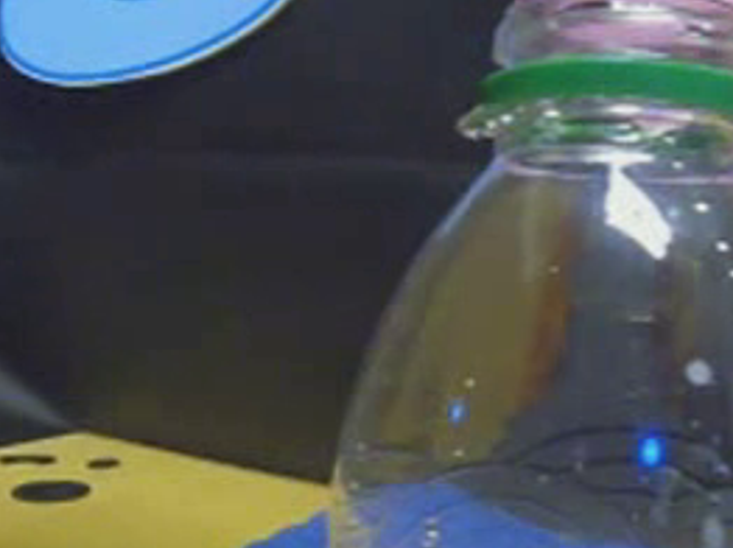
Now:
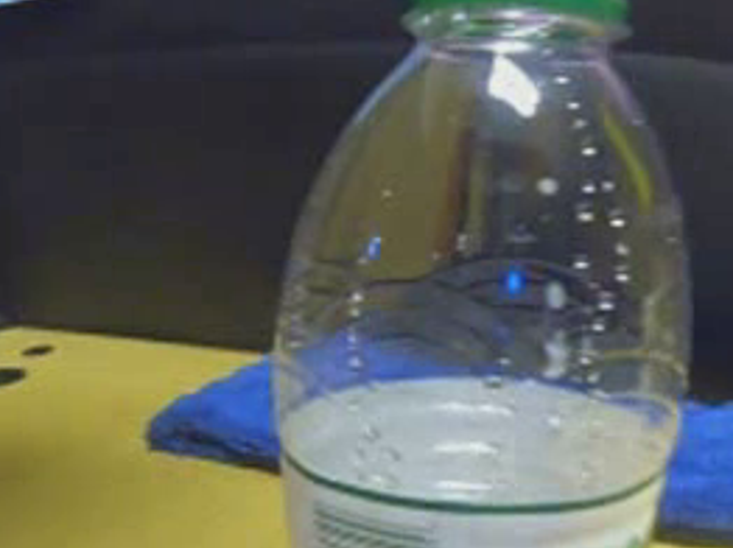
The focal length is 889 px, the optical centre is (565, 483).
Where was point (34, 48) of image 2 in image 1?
[121, 139]
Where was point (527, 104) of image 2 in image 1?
moved
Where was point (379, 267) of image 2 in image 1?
moved
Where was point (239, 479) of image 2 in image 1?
out of view
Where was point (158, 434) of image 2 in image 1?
out of view
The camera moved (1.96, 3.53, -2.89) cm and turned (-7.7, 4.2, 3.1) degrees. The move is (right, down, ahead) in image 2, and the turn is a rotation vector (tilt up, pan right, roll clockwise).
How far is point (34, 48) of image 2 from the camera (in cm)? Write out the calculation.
Same point in image 1: (121, 139)
Lens distortion: too large to triangulate
Estimated depth ≈ 46.1 cm
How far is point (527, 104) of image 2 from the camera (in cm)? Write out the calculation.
Same point in image 1: it moved, so can't triangulate
Estimated depth ≈ 12.0 cm
